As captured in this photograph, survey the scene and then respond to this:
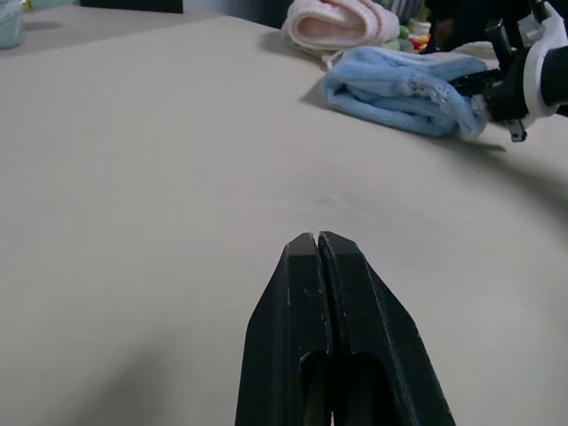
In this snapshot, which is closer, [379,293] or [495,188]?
[379,293]

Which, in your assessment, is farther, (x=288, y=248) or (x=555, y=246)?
(x=555, y=246)

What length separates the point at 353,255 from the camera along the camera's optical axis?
3.04 inches

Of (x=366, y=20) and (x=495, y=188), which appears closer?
(x=495, y=188)

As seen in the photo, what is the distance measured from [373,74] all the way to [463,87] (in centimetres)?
8.7

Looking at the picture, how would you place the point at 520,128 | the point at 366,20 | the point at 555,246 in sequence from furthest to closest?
the point at 366,20, the point at 520,128, the point at 555,246

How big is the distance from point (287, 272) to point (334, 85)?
13.36 inches

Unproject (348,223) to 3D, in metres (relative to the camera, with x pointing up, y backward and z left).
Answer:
(-0.006, -0.224, -0.041)

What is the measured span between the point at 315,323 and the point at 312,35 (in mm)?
514

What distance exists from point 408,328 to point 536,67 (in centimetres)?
31.5

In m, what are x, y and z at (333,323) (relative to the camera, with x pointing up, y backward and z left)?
(-0.020, -0.064, -0.009)

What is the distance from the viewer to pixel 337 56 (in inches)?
19.05

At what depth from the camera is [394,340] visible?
0.202ft

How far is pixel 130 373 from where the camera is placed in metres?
0.129

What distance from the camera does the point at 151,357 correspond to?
13.4 cm

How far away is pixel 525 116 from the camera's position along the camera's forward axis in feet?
0.997

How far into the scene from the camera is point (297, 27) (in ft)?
1.593

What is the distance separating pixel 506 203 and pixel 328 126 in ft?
0.542

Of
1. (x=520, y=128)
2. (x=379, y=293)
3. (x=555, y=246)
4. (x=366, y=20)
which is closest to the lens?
(x=379, y=293)

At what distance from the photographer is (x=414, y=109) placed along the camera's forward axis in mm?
353

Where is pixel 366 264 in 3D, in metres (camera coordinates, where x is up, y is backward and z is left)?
(-0.011, -0.075, -0.018)

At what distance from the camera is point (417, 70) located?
0.353 metres
